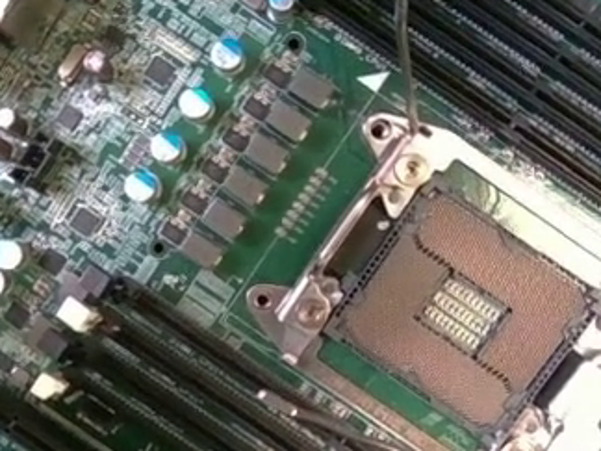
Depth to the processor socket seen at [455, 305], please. From the viewpoint of this photo, the processor socket seen at [455, 305] is 20 centimetres away.
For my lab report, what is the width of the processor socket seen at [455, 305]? The processor socket seen at [455, 305] is roughly 6 centimetres across.
